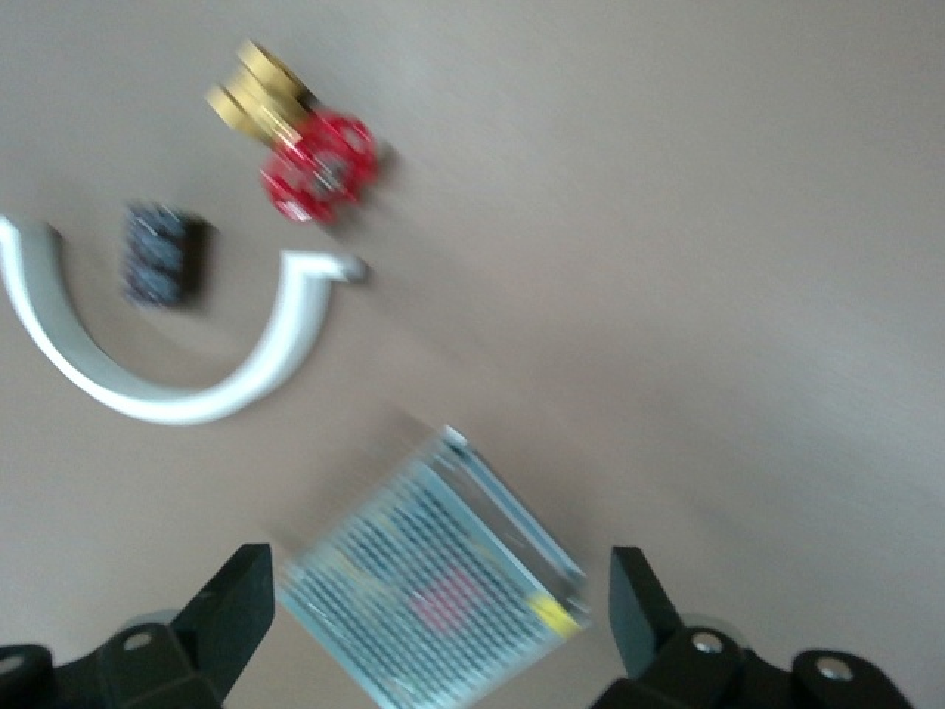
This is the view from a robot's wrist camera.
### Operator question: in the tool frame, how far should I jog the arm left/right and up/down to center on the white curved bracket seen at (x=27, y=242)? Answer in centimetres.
22.0 centimetres to the left, 11.1 centimetres up

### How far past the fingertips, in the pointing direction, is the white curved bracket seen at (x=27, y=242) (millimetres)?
Roughly 135 millimetres

